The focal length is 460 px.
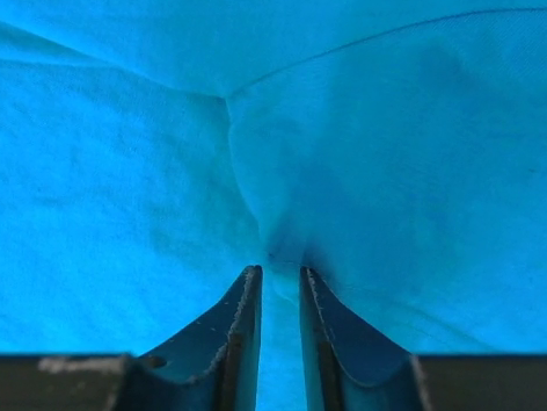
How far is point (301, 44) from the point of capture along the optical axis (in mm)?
127

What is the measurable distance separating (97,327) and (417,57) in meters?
0.145

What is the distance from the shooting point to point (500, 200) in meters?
0.149

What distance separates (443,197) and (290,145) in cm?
5.4

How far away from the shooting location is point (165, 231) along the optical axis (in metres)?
0.156

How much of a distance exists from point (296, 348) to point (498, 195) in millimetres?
93

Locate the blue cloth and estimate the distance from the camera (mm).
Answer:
(291,202), 148 mm

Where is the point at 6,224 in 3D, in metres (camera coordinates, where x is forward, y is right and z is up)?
(0.154, -0.090, -0.007)

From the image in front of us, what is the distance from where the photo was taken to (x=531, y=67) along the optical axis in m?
0.127

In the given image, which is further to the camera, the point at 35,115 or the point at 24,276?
the point at 24,276

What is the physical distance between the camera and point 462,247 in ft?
0.512

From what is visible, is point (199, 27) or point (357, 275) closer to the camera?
point (199, 27)

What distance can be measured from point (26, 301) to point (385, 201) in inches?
5.26

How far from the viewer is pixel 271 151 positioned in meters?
0.141

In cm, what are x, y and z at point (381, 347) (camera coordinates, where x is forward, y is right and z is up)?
(8.2, 2.0, -2.6)

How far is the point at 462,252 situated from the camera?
0.157m

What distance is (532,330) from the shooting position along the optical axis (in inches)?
6.71

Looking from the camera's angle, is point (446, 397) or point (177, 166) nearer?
point (446, 397)
